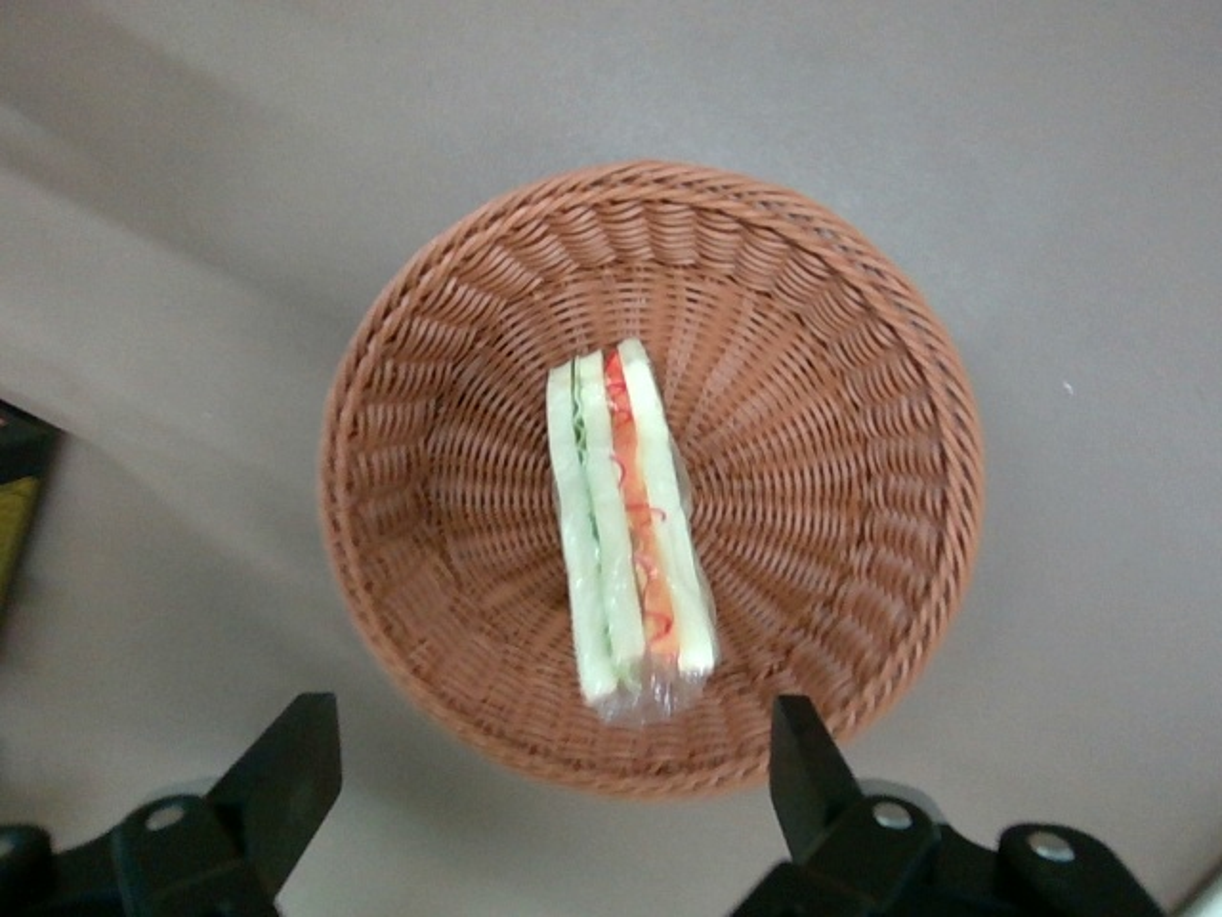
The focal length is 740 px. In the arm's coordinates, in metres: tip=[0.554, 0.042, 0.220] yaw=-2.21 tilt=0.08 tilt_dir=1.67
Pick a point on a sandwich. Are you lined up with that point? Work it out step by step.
Sandwich: pixel (629, 535)
Where the gripper would land: (603, 529)
Offset right in the image ≈ 0.010 m
Offset up in the image ≈ -0.002 m
Image right, in the arm's axes = (cos(yaw), sin(yaw)) = (cos(-2.21), sin(-2.21)) = (-0.597, -0.803)
Image up, in the arm's axes = (-sin(yaw), cos(yaw)) = (0.803, -0.597)
Move = offset right × image right + offset up × image up = 0.010 × (-0.597, -0.803) + (-0.002) × (0.803, -0.597) = (-0.008, -0.007) m
New position = tip + move = (0.554, 0.042) + (-0.008, -0.007) = (0.546, 0.035) m
Distance to move = √((-0.008)² + (-0.007)²) = 0.011 m
Lined up (within 0.02 m)? 0.011 < 0.02, so yes
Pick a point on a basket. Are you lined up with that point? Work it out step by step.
Basket: pixel (841, 383)
Where the gripper would land: (603, 529)
Offset right in the image ≈ 0.108 m
Offset up in the image ≈ 0.047 m
Image right, in the arm's axes = (cos(yaw), sin(yaw)) = (cos(-2.21), sin(-2.21)) = (-0.597, -0.803)
Image up, in the arm's axes = (-sin(yaw), cos(yaw)) = (0.803, -0.597)
Move = offset right × image right + offset up × image up = 0.108 × (-0.597, -0.803) + 0.047 × (0.803, -0.597) = (-0.027, -0.115) m
New position = tip + move = (0.554, 0.042) + (-0.027, -0.115) = (0.527, -0.073) m
Distance to move = √((-0.027)² + (-0.115)²) = 0.118 m
Lined up (within 0.02 m)? 0.118 ≥ 0.02, so no
